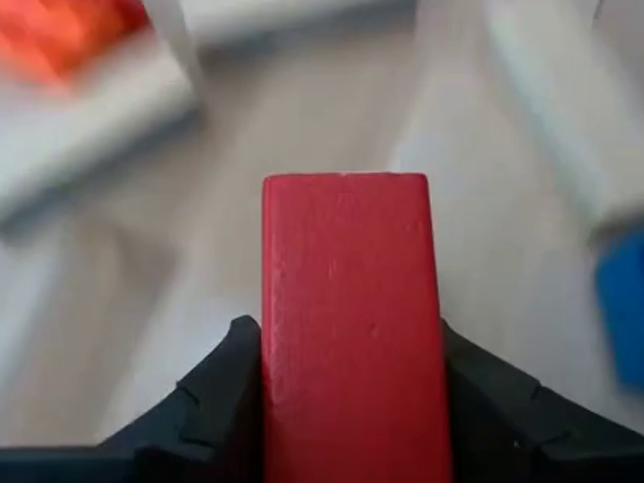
Compute the depth of the red block at pixel [350, 349] in camera coordinates. [millimetres]
Answer: 79 mm.
Compute the depth of the spot at [522, 456] in camera coordinates. [millimetres]
Answer: 62 mm.
Compute the depth of the spot at [160, 334] in camera coordinates. [millimetres]
Answer: 139 mm.
Compute the depth of the spot at [352, 152] in camera coordinates. [millimetres]
Answer: 158 mm.
Compute the depth of the spot at [494, 214] in camera coordinates. [millimetres]
Answer: 149 mm.
Compute the depth of the spot at [105, 18] in camera coordinates. [millimetres]
Answer: 154 mm.
Which sits in front relative to the camera, the spot at [236, 105] or the spot at [11, 330]?
Answer: The spot at [11, 330].
